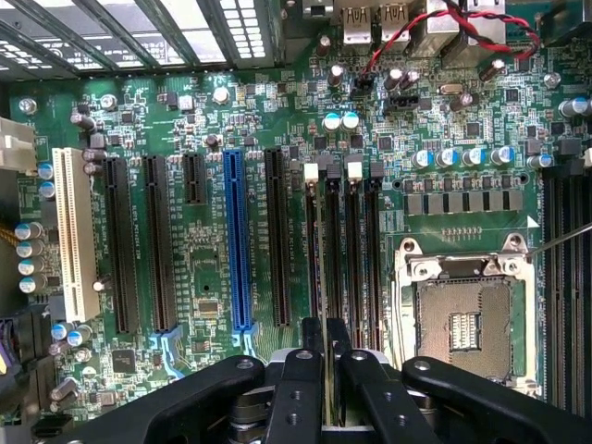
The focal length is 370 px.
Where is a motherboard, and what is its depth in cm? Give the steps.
Position in the image: (213, 208)
Edge pixels: (23, 241), (543, 214)
Span in pixels = √((543 − 23)² + (241 − 214)²) = 521 px
True span ≈ 27.1 cm
Depth = focal length × true span ÷ span in pixels = 370 × 27.1 ÷ 521 = 19.2 cm
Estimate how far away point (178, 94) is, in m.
0.188
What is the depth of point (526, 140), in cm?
18.8
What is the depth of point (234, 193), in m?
0.183
